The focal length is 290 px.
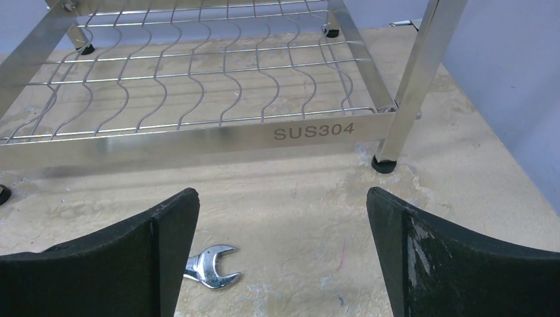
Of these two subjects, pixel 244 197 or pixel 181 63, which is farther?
pixel 181 63

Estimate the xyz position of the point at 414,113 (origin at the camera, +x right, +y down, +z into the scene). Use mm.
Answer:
(106, -41, 236)

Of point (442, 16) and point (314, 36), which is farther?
point (314, 36)

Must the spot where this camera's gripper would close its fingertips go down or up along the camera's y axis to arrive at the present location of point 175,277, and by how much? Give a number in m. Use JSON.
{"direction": "down", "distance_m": 0.032}

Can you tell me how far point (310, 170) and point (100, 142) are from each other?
0.602ft

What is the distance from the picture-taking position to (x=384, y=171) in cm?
28.2

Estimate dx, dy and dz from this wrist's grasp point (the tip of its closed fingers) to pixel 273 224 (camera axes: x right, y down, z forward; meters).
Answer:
(-0.009, 0.039, 0.102)

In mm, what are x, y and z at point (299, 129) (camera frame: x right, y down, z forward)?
(11, -27, 230)

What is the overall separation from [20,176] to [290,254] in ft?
0.944

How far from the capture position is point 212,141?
0.231 m

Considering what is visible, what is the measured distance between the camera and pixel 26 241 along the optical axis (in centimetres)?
24.6

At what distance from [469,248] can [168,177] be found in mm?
270

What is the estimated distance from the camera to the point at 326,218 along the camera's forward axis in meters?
0.255

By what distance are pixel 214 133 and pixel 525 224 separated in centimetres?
27.7

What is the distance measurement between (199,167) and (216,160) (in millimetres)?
19

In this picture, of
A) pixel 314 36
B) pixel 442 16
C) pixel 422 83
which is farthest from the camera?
pixel 314 36

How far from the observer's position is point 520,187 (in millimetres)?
271

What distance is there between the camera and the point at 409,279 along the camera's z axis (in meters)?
0.099

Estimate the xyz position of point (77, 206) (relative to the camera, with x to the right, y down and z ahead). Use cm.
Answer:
(-19.5, 4.0, 26.7)

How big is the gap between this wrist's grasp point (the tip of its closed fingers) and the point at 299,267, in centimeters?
10.5

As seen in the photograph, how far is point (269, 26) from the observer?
1.521 feet

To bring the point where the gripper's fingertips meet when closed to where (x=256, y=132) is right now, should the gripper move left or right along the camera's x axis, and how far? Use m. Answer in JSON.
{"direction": "left", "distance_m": 0.021}

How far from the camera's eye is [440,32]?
0.188 m

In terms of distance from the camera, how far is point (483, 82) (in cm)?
37.5

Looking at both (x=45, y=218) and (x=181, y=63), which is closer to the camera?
(x=45, y=218)

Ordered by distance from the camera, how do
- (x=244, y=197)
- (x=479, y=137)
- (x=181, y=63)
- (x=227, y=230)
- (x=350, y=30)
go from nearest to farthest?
(x=227, y=230)
(x=244, y=197)
(x=479, y=137)
(x=350, y=30)
(x=181, y=63)
